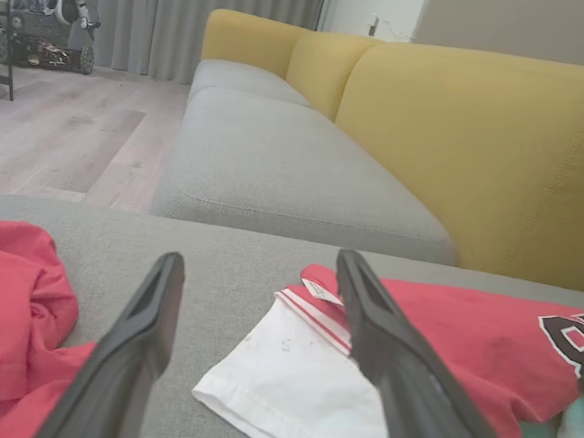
> How far is the jersey @ (462,332) from me, looking through this camera? If something is missing from the image, reply "N/A".
29.7 centimetres
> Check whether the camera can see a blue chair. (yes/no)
no
